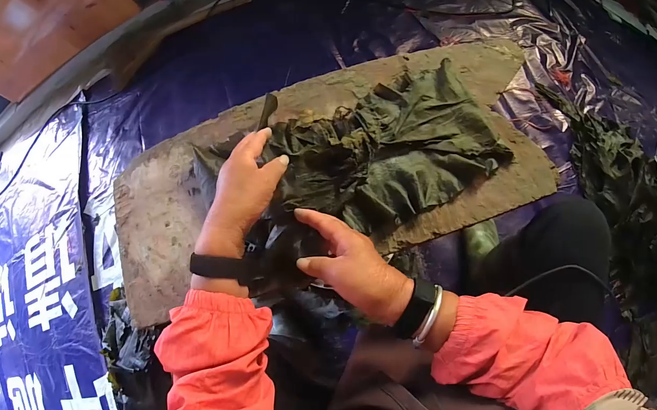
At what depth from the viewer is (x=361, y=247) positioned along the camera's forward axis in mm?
322

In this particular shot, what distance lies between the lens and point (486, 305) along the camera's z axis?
0.929ft

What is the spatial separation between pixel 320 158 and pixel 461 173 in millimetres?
198

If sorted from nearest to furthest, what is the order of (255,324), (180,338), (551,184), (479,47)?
1. (180,338)
2. (255,324)
3. (551,184)
4. (479,47)

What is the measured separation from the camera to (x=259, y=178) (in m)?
0.334

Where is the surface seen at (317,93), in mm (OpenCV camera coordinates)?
(-14, -175, 486)

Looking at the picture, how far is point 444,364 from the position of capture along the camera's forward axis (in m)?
0.289

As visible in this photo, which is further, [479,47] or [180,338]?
[479,47]

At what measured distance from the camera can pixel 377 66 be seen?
1.613 feet

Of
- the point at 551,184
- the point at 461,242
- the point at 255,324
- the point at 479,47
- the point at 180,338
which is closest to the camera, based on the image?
the point at 180,338

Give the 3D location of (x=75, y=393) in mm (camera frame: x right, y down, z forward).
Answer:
(-940, 684, 772)

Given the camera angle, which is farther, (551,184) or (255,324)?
(551,184)

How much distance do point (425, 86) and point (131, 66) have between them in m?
1.316

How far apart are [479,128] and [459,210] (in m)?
0.130

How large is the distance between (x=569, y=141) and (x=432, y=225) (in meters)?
0.793

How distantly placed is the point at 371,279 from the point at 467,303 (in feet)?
0.341

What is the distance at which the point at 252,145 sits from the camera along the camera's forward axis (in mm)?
365

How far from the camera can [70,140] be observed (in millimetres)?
1085

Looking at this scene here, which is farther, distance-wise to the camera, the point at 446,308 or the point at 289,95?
the point at 289,95

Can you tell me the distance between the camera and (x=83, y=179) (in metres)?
1.016

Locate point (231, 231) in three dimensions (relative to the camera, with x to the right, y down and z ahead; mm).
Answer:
(-95, 25, 306)

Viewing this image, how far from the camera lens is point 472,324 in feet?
0.899

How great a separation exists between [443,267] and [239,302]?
0.605 metres
